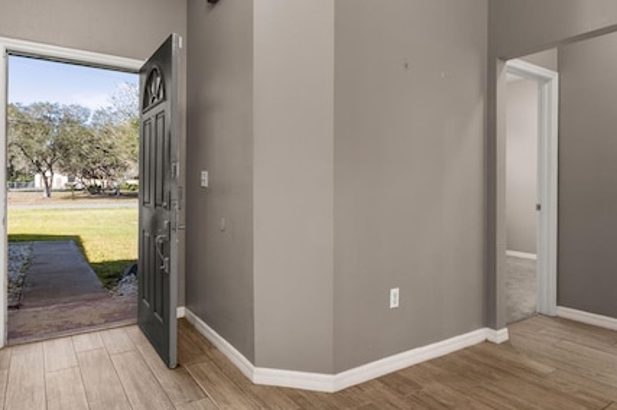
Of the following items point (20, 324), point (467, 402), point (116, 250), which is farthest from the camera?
point (116, 250)

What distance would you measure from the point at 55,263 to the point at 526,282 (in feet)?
21.1

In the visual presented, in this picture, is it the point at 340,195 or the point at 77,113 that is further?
the point at 77,113

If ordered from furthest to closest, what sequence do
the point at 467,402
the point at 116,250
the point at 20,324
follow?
the point at 116,250 > the point at 20,324 > the point at 467,402

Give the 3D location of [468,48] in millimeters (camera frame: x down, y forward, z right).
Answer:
(-1150, 2926, 1164)

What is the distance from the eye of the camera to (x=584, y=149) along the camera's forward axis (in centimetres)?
348

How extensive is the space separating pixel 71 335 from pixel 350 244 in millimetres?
2251

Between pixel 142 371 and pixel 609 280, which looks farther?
pixel 609 280

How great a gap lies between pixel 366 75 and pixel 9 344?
3050 millimetres

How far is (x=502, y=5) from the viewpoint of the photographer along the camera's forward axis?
9.66 ft

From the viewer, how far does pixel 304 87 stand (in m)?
2.23

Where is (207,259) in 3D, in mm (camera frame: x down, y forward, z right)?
(401, 2969, -765)

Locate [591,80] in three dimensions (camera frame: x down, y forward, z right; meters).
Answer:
(-1.05, 3.41, 2.36)

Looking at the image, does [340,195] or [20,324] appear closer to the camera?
[340,195]

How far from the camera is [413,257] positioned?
8.68ft

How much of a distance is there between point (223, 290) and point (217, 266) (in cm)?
18

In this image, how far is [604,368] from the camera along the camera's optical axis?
2651mm

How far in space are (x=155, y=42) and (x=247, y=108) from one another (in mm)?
1476

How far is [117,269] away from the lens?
558 cm

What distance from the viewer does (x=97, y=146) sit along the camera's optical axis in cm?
850

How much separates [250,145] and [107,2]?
6.17 feet

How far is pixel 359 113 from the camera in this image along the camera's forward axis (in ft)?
7.60

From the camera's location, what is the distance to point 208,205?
292 centimetres
